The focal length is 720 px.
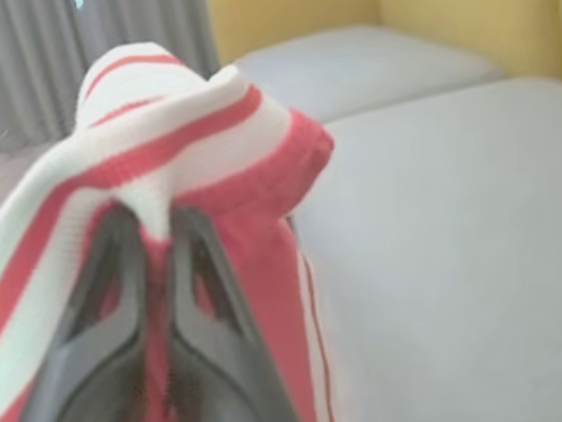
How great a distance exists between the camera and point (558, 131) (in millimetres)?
1172

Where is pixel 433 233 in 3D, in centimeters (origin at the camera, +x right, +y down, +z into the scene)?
(18.7, 2.8, 94.8)

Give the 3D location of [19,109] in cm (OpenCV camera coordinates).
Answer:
(-129.6, -50.6, 341.3)

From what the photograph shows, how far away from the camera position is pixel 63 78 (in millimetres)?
3393

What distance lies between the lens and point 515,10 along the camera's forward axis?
1680mm

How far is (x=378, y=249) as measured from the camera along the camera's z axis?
0.99 m

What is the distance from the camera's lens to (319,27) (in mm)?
2656

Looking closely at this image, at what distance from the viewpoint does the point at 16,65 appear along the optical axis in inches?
131.73

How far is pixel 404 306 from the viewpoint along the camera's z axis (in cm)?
85.4

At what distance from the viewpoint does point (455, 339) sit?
76.2 cm

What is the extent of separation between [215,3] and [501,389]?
7.388ft

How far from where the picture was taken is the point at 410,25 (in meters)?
2.37

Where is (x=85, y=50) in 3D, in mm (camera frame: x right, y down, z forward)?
(-931, -771, 3324)
